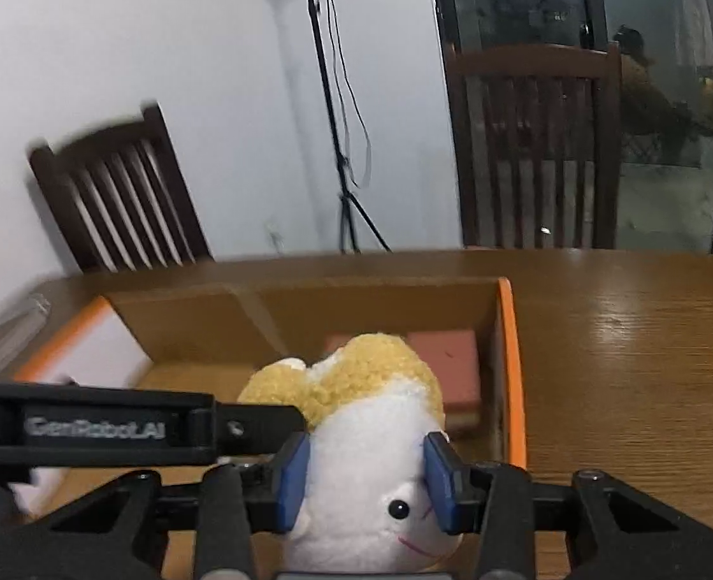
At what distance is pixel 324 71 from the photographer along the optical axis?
149.0cm

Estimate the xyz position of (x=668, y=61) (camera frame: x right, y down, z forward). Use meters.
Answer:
(1.189, -0.922, 1.386)

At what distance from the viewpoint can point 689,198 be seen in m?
1.626

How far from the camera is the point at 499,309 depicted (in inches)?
10.99

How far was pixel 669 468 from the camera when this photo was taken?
21.2 cm

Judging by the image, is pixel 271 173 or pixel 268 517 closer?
pixel 268 517

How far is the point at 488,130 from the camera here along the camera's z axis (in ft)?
3.397

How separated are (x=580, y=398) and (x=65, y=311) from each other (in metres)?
0.619

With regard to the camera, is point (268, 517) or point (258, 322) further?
point (258, 322)

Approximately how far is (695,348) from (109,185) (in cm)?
97.1

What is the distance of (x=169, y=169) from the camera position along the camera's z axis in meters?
1.032

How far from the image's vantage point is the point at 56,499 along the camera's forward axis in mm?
263

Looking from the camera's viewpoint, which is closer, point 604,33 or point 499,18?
point 604,33

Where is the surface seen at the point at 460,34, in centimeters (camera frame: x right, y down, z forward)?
(39.1, -99.2, 160.0)

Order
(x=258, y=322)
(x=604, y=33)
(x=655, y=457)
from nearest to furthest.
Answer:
(x=655, y=457)
(x=258, y=322)
(x=604, y=33)

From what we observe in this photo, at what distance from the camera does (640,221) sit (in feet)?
5.797

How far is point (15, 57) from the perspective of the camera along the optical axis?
2.078ft

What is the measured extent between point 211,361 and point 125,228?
0.645 meters

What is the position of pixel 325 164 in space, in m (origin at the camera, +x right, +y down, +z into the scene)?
(-0.126, -0.508, 1.861)

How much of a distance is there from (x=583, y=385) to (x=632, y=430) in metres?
0.051

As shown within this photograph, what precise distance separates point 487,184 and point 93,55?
965 millimetres

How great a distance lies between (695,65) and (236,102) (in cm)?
172.2

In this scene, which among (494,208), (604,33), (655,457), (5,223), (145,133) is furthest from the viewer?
(604,33)
